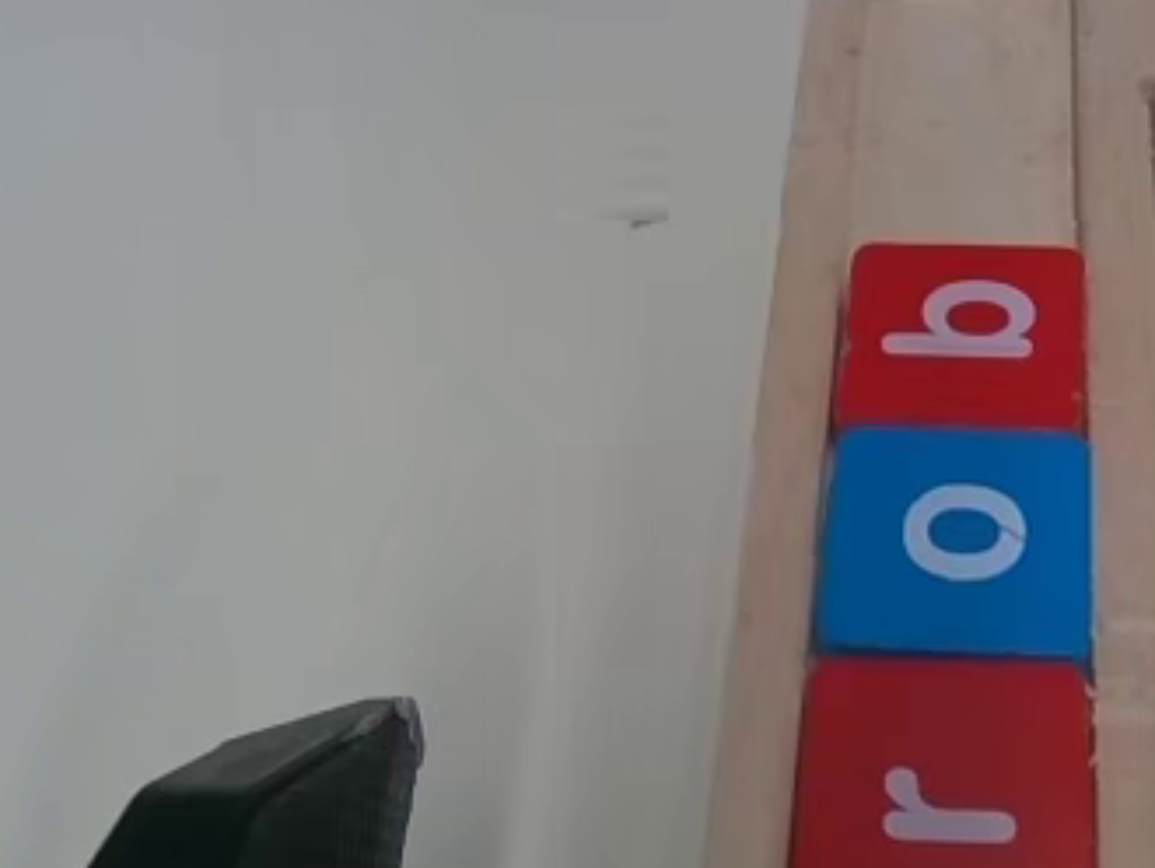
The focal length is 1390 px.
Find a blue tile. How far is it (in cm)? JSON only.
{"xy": [957, 551], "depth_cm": 16.0}
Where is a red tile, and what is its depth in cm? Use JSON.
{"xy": [939, 768], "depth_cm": 14.7}
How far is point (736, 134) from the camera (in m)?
0.212
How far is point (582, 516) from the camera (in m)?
0.180
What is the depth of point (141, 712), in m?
0.171
